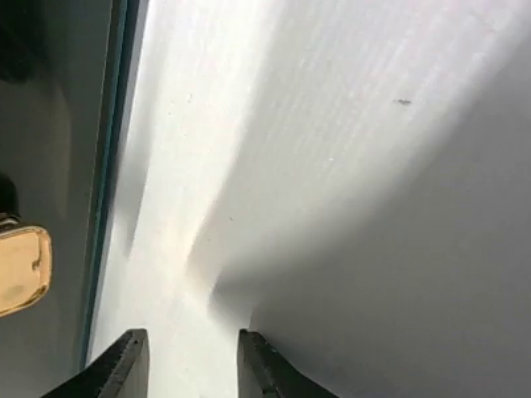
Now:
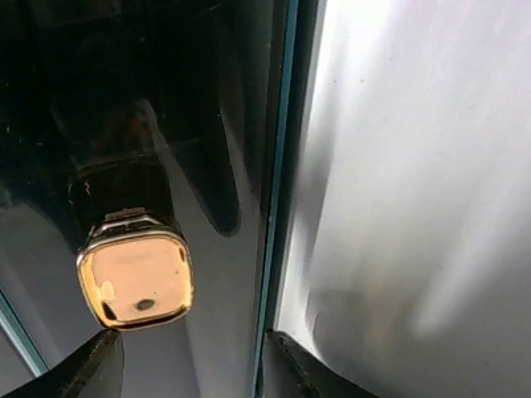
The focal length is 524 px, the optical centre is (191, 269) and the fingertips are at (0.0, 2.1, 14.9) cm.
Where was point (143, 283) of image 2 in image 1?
[14, 273]
